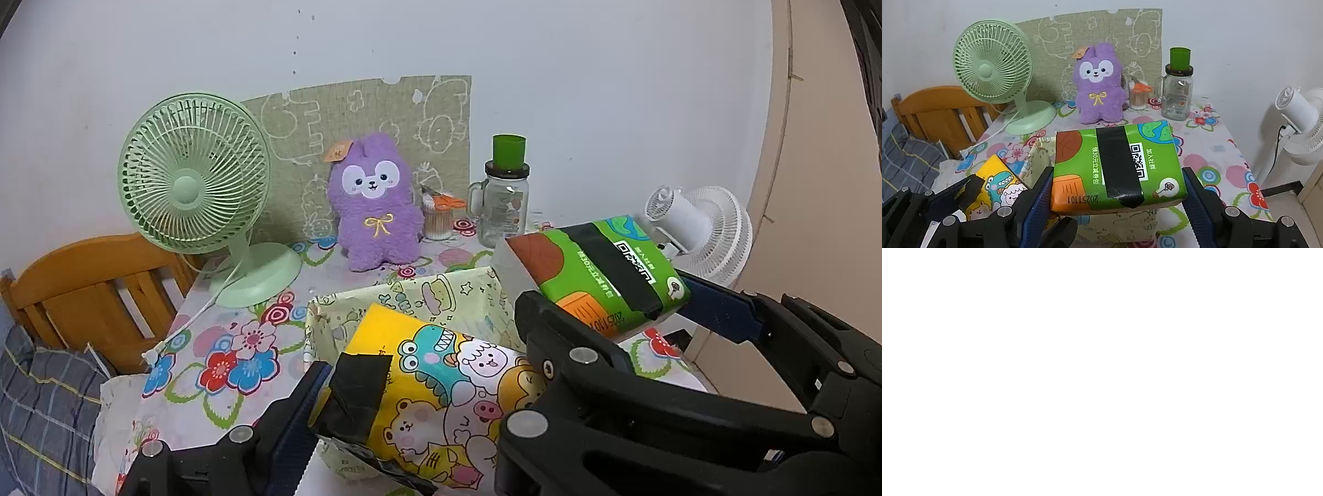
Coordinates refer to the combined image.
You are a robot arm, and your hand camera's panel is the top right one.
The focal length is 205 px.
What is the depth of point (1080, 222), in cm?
22.3
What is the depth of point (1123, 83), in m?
0.613
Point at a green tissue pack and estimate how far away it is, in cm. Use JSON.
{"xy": [1116, 165], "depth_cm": 10.7}
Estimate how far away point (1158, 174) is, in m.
0.102
